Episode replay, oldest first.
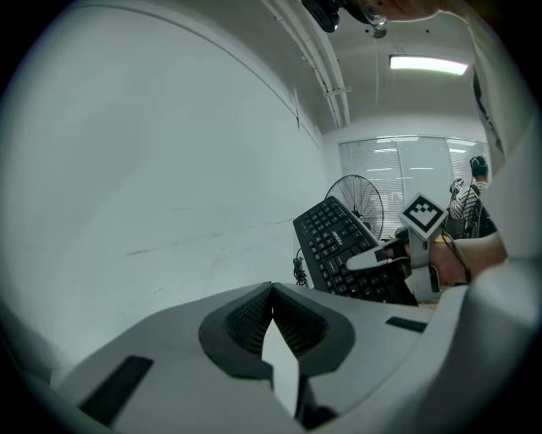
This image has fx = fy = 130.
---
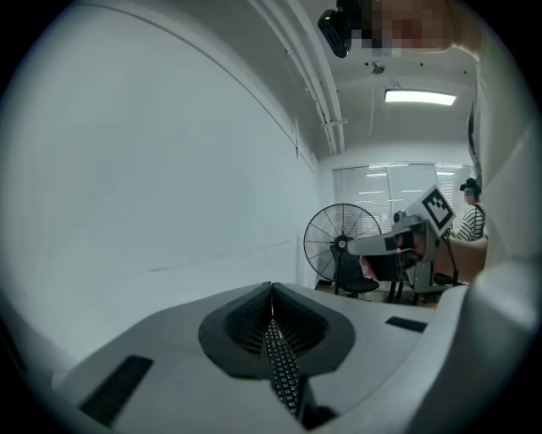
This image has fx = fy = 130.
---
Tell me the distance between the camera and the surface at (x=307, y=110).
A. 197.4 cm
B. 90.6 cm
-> A. 197.4 cm
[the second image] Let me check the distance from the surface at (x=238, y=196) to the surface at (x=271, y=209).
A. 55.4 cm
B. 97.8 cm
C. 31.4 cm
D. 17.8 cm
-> C. 31.4 cm
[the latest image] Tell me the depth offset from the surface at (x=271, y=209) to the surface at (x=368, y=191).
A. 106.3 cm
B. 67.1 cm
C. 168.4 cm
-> A. 106.3 cm
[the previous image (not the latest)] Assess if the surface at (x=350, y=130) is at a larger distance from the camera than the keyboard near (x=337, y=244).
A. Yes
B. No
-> A. Yes
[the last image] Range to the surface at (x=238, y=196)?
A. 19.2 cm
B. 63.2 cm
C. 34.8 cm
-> B. 63.2 cm
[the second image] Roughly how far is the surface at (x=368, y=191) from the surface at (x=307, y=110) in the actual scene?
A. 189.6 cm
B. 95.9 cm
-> A. 189.6 cm
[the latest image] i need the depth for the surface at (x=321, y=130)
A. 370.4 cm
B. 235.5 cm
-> B. 235.5 cm
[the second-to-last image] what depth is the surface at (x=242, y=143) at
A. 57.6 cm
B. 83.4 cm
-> A. 57.6 cm
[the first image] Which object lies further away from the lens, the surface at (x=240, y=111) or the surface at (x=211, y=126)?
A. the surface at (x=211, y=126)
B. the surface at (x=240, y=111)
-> B. the surface at (x=240, y=111)
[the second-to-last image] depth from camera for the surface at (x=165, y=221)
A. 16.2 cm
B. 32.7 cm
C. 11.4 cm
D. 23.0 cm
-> B. 32.7 cm
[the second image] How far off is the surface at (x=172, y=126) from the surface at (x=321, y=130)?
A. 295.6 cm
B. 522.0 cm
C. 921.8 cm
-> A. 295.6 cm
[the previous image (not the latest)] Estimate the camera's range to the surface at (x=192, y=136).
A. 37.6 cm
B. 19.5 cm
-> A. 37.6 cm
